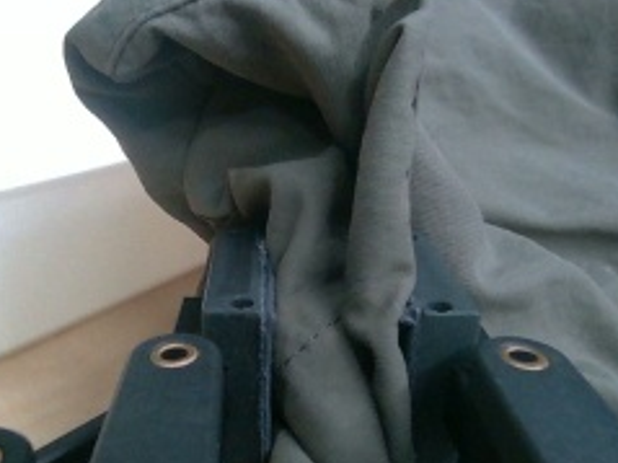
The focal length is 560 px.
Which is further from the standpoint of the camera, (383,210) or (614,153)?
(614,153)

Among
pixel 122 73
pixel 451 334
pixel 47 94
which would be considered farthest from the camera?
pixel 47 94

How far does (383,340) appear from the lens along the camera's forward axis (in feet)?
0.26

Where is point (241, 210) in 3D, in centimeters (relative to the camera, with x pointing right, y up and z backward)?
(-1.3, 0.4, -10.5)

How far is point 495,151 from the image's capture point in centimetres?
18.6

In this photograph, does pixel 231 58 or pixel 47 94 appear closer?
pixel 231 58

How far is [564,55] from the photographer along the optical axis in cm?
20.5

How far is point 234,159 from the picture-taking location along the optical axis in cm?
10.9

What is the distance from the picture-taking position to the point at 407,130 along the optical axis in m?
0.09

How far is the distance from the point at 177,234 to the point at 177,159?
0.12 metres

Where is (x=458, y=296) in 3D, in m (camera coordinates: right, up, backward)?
(0.021, -0.009, -0.080)

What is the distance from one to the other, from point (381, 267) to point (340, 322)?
0.034 ft

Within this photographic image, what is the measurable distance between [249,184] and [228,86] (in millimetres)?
24

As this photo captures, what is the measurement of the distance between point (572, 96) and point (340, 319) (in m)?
0.16

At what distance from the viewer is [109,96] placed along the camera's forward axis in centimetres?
10.8

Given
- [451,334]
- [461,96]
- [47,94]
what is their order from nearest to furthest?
1. [451,334]
2. [461,96]
3. [47,94]

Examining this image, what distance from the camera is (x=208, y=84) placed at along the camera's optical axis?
111 millimetres

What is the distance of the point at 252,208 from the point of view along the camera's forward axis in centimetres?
10.2

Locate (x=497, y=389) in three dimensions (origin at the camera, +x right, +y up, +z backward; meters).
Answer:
(0.022, -0.018, -0.067)

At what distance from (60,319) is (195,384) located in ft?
0.56

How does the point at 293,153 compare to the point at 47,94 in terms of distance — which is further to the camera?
the point at 47,94

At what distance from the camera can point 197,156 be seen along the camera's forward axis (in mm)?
111
